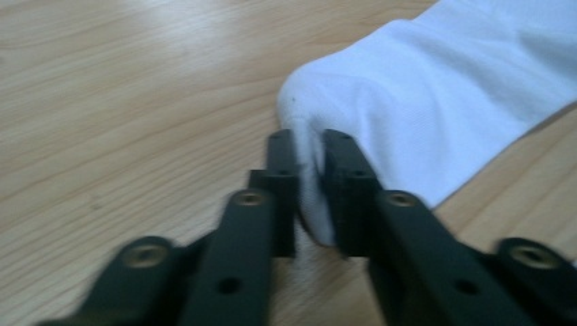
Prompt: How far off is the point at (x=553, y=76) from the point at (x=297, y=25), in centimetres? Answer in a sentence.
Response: As the crow flies, the point at (x=297, y=25) to the point at (x=553, y=76) is 12.8 centimetres.

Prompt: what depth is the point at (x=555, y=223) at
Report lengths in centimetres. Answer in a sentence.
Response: Seen from the camera, the point at (x=555, y=223) lies at a depth of 11.1 centimetres.

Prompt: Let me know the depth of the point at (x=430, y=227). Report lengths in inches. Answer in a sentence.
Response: The point at (x=430, y=227) has a depth from the camera of 2.5 inches.

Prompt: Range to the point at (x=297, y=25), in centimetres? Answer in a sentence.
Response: Seen from the camera, the point at (x=297, y=25) lies at a depth of 15.5 centimetres.

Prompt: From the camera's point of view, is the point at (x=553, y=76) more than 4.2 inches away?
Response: yep

